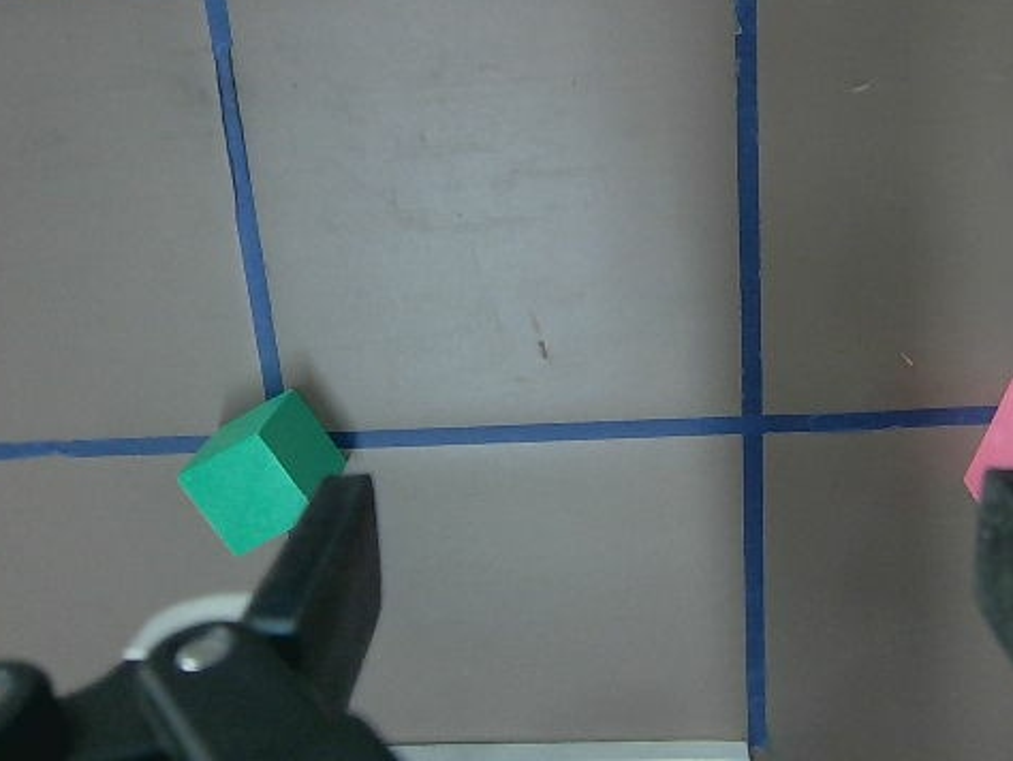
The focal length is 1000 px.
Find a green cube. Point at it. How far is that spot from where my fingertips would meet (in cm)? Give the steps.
Where the fingertips would meet: pixel (676, 488), depth ≈ 15.9 cm
Green cube: pixel (253, 482), depth ≈ 45.6 cm
Ahead = object depth − fingertip depth = 45.6 − 15.9 = 29.7 cm
Right of the fingertips ≈ -17.2 cm
Down from the fingertips ≈ 6.9 cm
Distance = √(ahead² + right² + down²) = √(29.7² + (-17.2)² + 6.9²) = 35.0 cm
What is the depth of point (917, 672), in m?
0.533
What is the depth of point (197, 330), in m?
0.496
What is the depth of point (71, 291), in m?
0.493
